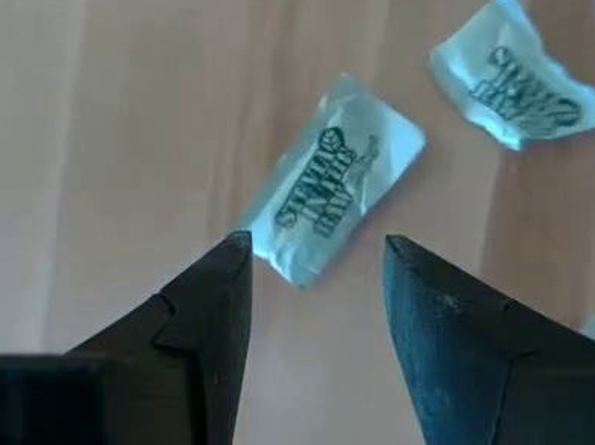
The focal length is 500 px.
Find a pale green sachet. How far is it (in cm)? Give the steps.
Position in the image: (511, 89)
Edge pixels: (463, 25), (559, 136)
Span in the image = sqrt((559 - 463)^2 + (136 - 25)^2) = 147 px
Physical span: about 4.4 cm
Depth = focal length * physical span / span in the image = 500 * 4.4 / 147 = 15.0 cm
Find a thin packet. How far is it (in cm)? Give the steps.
Position in the image: (342, 165)
Edge pixels: (264, 257), (388, 105)
Span in the image = sqrt((388 - 264)^2 + (257 - 105)^2) = 196 px
Physical span: about 5.9 cm
Depth = focal length * physical span / span in the image = 500 * 5.9 / 196 = 15.1 cm
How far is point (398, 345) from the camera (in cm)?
9.6
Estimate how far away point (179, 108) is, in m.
0.151
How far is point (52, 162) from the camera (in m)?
0.151
